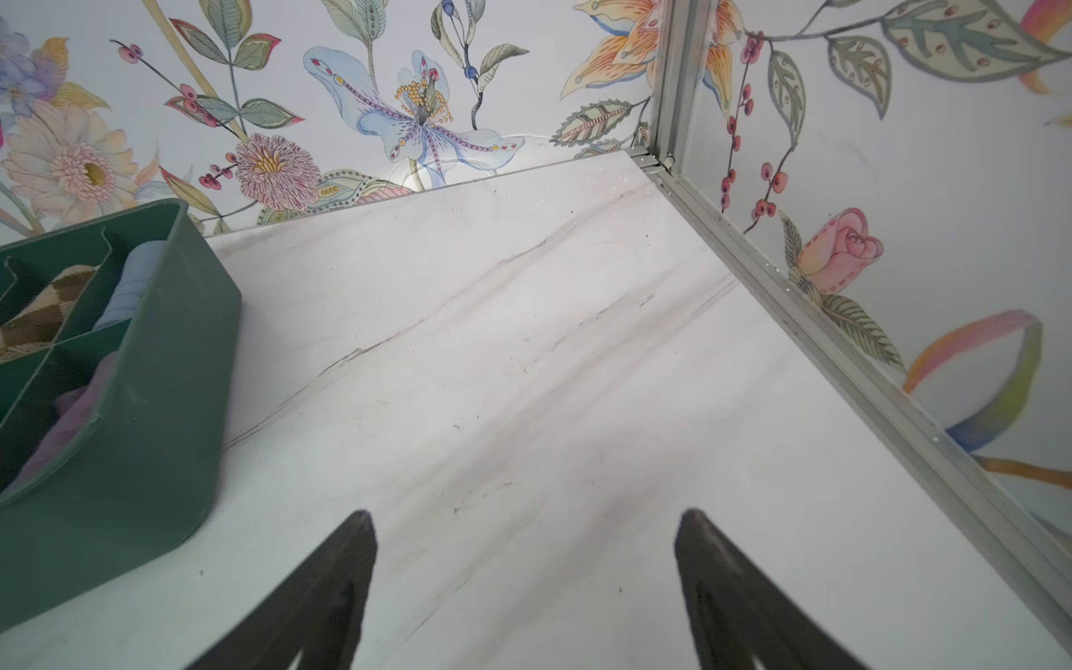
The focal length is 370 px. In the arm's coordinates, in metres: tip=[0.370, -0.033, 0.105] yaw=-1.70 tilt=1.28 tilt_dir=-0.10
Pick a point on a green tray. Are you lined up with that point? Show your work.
Green tray: pixel (117, 501)
Where the gripper would land if lowered straight down: (542, 614)
Error right in the image ≈ -0.180 m
Error up in the image ≈ 0.033 m
Image right, in the arm's axes = (cos(yaw), sin(yaw)) = (cos(-1.70), sin(-1.70)) = (-0.129, -0.992)
Image up, in the arm's axes = (-sin(yaw), cos(yaw)) = (0.992, -0.129)
Move = error right × image right + error up × image up = -0.180 × (-0.129, -0.992) + 0.033 × (0.992, -0.129) = (0.056, 0.174) m
Goal = tip + move = (0.370, -0.033) + (0.056, 0.174) = (0.426, 0.141) m
Length of the move = √(0.056² + 0.174²) = 0.183 m
Lined up (within 0.02 m)? 0.183 ≥ 0.02, so no
